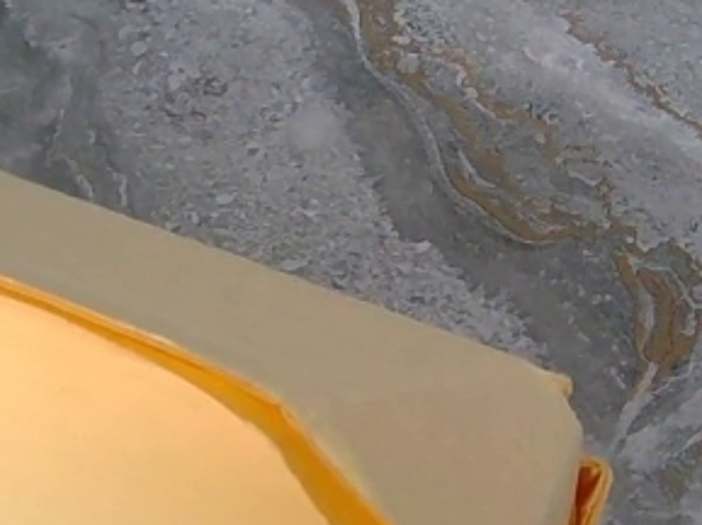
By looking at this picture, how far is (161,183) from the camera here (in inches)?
9.07

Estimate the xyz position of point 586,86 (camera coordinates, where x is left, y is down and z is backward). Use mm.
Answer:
(-58, -44, -232)

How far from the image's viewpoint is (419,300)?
215 millimetres

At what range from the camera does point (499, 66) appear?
0.773 feet

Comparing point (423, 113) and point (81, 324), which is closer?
point (81, 324)

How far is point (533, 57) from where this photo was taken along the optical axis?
236 millimetres

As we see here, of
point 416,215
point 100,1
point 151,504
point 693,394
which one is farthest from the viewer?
point 100,1

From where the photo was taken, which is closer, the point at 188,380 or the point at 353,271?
the point at 188,380

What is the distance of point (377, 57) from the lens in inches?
9.41

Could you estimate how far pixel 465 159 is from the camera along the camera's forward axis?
0.228 metres

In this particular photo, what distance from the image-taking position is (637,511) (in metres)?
0.194

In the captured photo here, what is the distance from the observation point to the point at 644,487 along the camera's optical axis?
19.6 centimetres

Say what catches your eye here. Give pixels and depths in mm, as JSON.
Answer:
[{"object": "paper box", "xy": [10, 480], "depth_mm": 99}]

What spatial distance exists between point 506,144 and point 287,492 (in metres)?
0.151

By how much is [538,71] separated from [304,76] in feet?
0.187

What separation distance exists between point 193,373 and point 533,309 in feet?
0.421

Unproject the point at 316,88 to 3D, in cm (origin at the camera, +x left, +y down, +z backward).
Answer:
(0.7, -4.2, -23.7)
